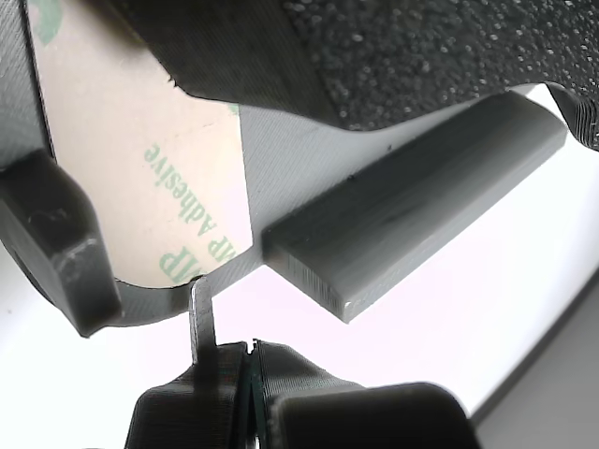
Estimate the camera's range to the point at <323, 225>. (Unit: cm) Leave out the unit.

11.8

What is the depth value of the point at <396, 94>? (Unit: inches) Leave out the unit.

2.4

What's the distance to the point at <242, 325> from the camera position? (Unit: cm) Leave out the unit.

22.5

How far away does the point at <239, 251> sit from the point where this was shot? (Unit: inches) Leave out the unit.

4.4

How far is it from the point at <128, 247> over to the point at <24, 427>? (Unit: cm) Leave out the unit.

11.1

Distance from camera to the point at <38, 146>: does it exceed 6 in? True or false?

False.

